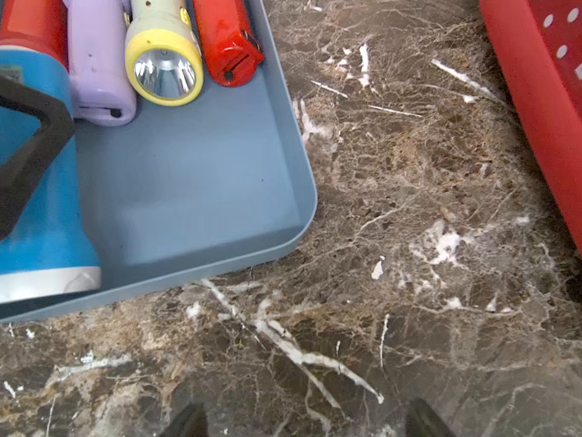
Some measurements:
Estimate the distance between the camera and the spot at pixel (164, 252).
19.8 cm.
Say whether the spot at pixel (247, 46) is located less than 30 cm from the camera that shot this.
Yes.
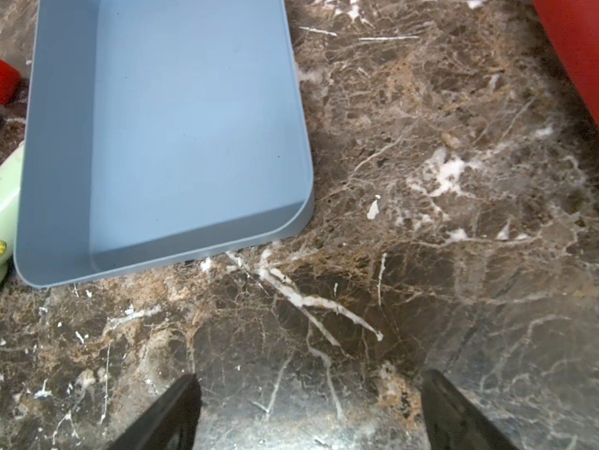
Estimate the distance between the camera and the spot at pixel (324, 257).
16.8 cm.
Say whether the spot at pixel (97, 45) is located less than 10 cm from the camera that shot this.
No.
